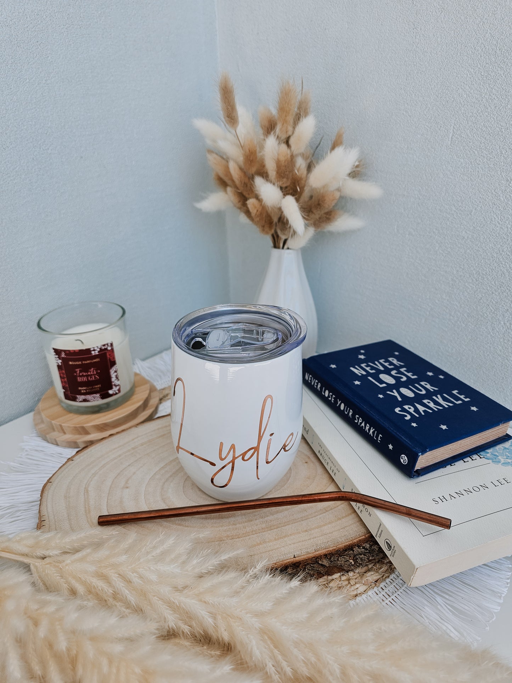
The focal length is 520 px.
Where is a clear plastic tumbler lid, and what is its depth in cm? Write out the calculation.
Position in the image: (240, 333)
Endpoints: (173, 335), (305, 330)
Span in the image = sqrt((305 - 173)^2 + (335 - 330)^2) = 132 px
Actual span: about 8.1 cm
Distance from the camera = focal length * actual span / span in the image = 520 * 8.1 / 132 = 31.9 cm
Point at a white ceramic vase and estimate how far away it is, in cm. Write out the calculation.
Position in the image: (290, 291)
Endpoints: (272, 249), (315, 352)
Span in the image = sqrt((315 - 272)^2 + (352 - 249)^2) = 112 px
Actual span: about 9.7 cm
Distance from the camera = focal length * actual span / span in the image = 520 * 9.7 / 112 = 45.0 cm
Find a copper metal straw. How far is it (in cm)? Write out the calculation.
Position in the image: (275, 502)
Endpoints: (97, 518), (447, 518)
Span in the image = 447 - 97 = 350 px
Actual span: about 20.8 cm
Distance from the camera = focal length * actual span / span in the image = 520 * 20.8 / 350 = 30.9 cm
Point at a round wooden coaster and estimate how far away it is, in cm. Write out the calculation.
Position in the image: (168, 484)
Endpoints: (51, 476), (368, 531)
Span in the image = sqrt((368 - 51)^2 + (531 - 476)^2) = 322 px
Actual span: about 20.4 cm
Distance from the camera = focal length * actual span / span in the image = 520 * 20.4 / 322 = 32.9 cm
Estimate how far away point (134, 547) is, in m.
0.275
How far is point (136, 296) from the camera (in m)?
0.515
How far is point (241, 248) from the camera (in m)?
0.577
